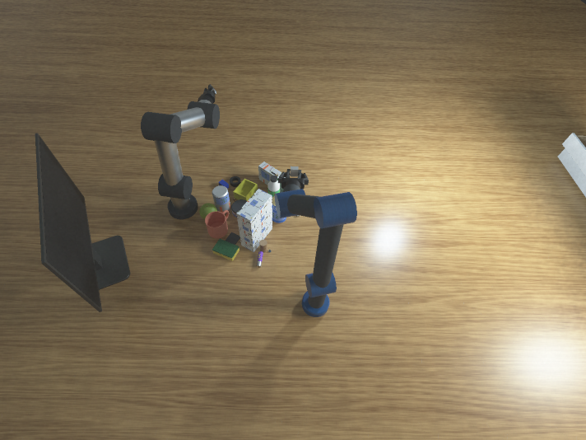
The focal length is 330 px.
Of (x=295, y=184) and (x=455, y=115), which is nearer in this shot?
(x=295, y=184)

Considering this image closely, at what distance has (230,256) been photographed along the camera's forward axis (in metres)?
1.286

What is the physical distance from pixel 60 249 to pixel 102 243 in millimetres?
436

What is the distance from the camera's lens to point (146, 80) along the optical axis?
2033 mm

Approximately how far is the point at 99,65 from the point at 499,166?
248.2 cm

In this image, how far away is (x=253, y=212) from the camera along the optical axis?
3.868 ft

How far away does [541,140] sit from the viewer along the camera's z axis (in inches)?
72.40

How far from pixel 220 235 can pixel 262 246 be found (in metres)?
0.195

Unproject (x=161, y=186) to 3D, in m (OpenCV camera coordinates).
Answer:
(-0.524, -0.133, 1.288)

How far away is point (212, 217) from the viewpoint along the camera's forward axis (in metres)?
1.371

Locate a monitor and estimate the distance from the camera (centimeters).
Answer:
(73, 234), 104.2 centimeters

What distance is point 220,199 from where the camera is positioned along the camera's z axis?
135.8 cm

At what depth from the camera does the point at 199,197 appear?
149.3 cm

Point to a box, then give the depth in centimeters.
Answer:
(255, 219), 119.4 centimeters

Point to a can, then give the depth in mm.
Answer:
(221, 198), 1355 mm

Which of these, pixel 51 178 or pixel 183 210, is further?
pixel 183 210

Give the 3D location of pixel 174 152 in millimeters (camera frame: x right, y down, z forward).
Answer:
(-439, -252, 1200)

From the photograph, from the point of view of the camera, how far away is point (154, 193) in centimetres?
149.6

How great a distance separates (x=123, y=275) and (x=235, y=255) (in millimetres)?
429

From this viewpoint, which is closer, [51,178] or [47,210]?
[47,210]

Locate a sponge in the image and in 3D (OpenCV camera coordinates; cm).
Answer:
(225, 250), at (-27.1, 12.0, 130.3)
